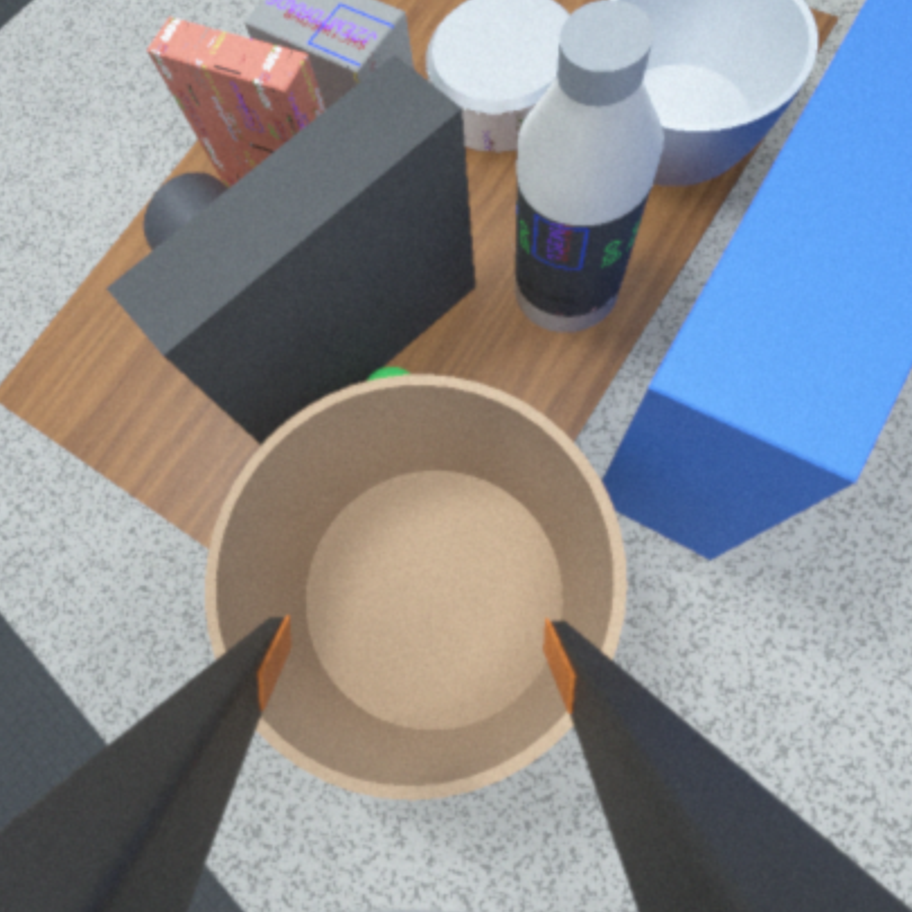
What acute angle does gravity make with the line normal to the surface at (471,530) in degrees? Approximately 0°
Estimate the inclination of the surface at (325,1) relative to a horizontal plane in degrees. Approximately 0°
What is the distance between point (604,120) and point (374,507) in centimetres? Approximately 18.9 cm
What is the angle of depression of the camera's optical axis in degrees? Approximately 70°
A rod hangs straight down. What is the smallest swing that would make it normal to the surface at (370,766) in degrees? Approximately 83°
